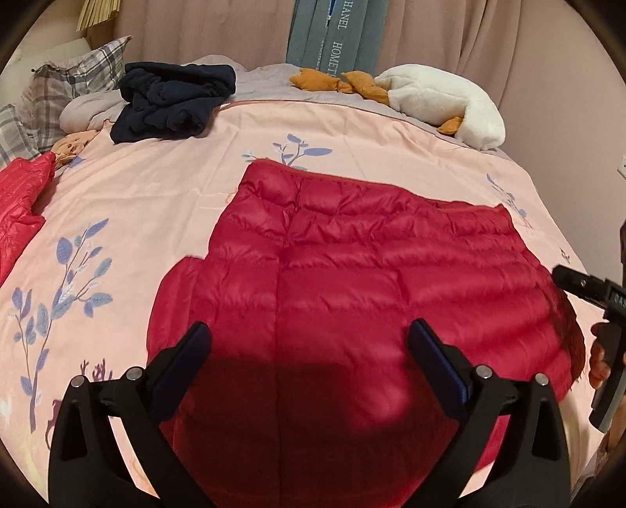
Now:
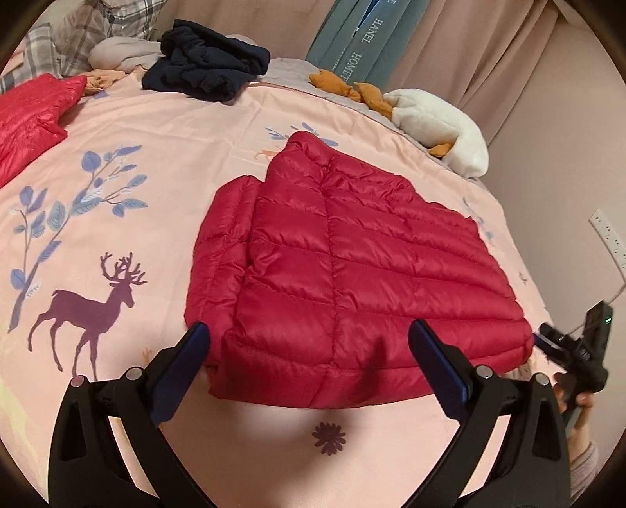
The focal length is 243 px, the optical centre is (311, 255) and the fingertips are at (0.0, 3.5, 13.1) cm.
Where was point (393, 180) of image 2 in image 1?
[385, 198]
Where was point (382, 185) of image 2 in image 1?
[370, 213]
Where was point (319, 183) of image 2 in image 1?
[284, 232]
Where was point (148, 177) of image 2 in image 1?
[112, 260]
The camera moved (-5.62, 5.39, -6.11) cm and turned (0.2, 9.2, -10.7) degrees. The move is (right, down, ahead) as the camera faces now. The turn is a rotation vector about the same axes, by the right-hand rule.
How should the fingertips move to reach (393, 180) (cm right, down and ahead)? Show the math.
In image 1: (385, 198)
Lens distortion: too large to triangulate
Depth by eye ≈ 25.7 cm
Right of the camera ≈ 9.3 cm
Down from the camera ≈ -8.7 cm
From the fingertips = (right, down, depth) - fingertips = (9.3, -8.7, 25.7) - (0.0, 3.5, 13.1) = (9.3, -12.2, 12.6) cm
Would closing now pinch that exact spot? no
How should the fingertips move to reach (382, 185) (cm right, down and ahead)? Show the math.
In image 1: (370, 213)
Lens distortion: too large to triangulate
Depth by eye ≈ 24.9 cm
Right of the camera ≈ 7.7 cm
Down from the camera ≈ -7.7 cm
From the fingertips = (right, down, depth) - fingertips = (7.7, -7.7, 24.9) - (0.0, 3.5, 13.1) = (7.7, -11.2, 11.8) cm
Would closing now pinch that exact spot? no
